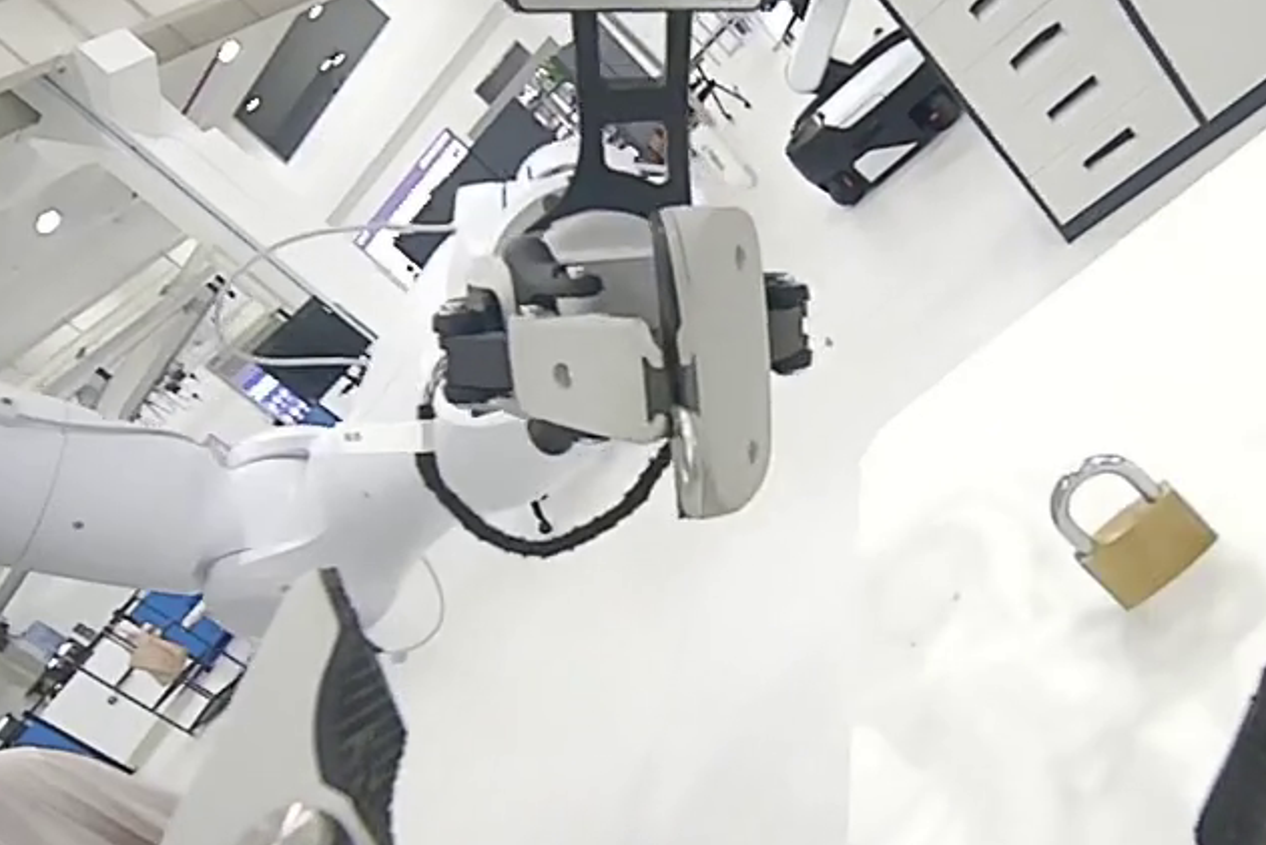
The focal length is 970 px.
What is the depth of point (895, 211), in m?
3.294
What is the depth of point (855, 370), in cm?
272.2
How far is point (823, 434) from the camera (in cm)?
264.7
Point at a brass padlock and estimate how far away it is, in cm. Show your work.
Pixel: (1156, 538)
Edge pixels: (1083, 563), (1167, 485)
Apparent span = √((1167 - 1083)² + (563 - 485)²) = 115 px
Physical span ≈ 4.1 cm
Distance from the camera = focal length · physical span / apparent span = 970 · 4.1 / 115 = 34.6 cm
